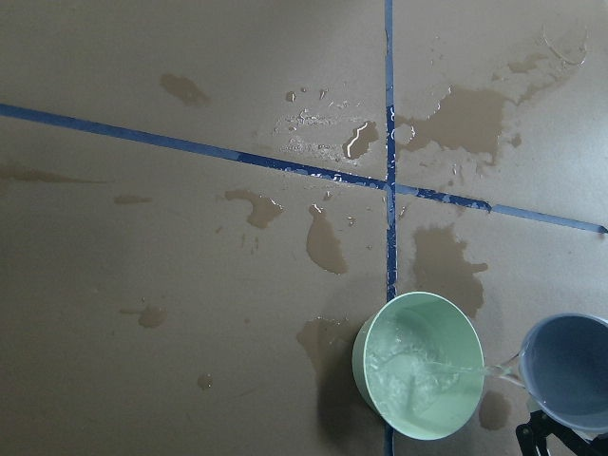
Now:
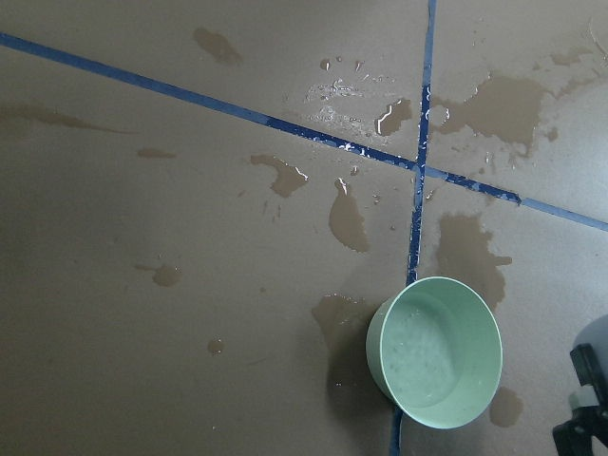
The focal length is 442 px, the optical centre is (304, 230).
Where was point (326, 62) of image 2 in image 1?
[291, 94]
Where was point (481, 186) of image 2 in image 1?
[451, 198]
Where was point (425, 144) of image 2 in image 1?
[393, 163]
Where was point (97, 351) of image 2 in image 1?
[90, 398]
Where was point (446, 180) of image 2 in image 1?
[416, 195]
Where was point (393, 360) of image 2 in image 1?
[380, 376]
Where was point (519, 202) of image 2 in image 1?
[489, 209]
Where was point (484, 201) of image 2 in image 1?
[455, 212]
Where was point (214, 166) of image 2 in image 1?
[190, 206]
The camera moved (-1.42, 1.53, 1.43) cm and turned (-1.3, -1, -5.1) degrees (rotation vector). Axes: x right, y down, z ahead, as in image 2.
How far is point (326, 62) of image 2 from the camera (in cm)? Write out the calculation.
Same point in image 1: (291, 94)
Lens distortion: small
Without the rotation = (291, 94) rotated by (1.3, 1, 5.1) degrees = (311, 83)
Parallax in y = 83 - 62 = 21 px
Pixels from centre = 83 - 230 = -147 px
Depth = (focal length * move down - pixels from centre * move ahead) / parallax = (442 * 1.53 - (-147) * 1.43) / 21 = (676.26 - (-210.21)) / 21 = 886.47 / 21 = 42.2 cm
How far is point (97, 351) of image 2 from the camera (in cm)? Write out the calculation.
Same point in image 1: (90, 398)
Lens distortion: small
Without the rotation = (90, 398) rotated by (1.3, 1, 5.1) degrees = (88, 366)
Parallax in y = 366 - 351 = 15 px
Pixels from centre = 366 - 230 = 136 px
Depth = (focal length * move down - pixels from centre * move ahead) / parallax = (442 * 1.53 - 136 * 1.43) / 15 = (676.26 - 194.48) / 15 = 481.78 / 15 = 32.1 cm
